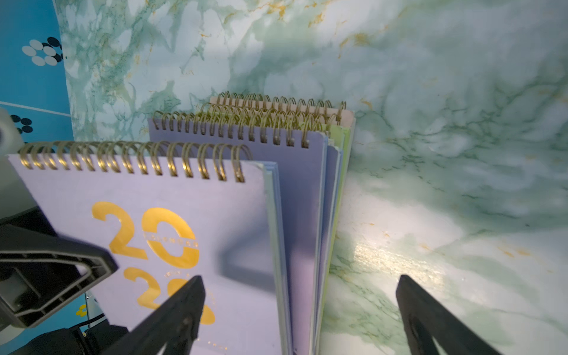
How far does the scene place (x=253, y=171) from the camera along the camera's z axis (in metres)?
0.085

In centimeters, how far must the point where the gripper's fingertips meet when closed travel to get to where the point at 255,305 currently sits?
3.6

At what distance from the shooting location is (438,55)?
12.3 centimetres

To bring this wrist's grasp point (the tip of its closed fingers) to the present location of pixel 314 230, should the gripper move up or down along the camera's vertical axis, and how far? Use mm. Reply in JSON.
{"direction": "up", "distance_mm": 23}

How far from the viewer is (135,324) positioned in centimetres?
15.3

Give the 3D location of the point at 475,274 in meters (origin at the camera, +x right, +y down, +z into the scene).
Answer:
(0.115, 0.060, 0.126)

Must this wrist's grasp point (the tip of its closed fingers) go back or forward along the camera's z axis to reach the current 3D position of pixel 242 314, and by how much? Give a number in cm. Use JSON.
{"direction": "forward", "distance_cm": 2.4}

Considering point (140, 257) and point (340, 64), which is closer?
point (140, 257)

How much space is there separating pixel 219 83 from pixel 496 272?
0.265 metres

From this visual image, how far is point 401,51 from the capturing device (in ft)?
0.431

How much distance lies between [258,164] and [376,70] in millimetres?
111

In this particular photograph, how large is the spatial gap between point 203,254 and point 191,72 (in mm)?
204

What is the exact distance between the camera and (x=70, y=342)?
12.00 inches

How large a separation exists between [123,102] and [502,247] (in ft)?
1.511

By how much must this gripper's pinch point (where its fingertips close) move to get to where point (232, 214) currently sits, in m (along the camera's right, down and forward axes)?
(-0.031, -0.033, 0.000)

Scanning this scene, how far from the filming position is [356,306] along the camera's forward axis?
0.166 m

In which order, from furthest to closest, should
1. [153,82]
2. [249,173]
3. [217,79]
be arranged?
[153,82]
[217,79]
[249,173]

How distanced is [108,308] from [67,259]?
58 millimetres

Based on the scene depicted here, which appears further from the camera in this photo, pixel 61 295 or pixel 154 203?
pixel 61 295

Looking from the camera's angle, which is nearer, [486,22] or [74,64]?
[486,22]

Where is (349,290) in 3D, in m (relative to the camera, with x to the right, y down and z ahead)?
(0.046, 0.091, 0.167)

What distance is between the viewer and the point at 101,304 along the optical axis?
15.3cm

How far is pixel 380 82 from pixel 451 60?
0.040 m

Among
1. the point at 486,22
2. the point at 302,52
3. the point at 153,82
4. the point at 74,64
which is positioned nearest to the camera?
the point at 486,22

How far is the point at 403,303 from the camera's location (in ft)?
0.281

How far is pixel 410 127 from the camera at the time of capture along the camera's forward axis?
0.438 feet

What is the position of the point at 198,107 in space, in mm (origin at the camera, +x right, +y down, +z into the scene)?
(-111, -72, 228)
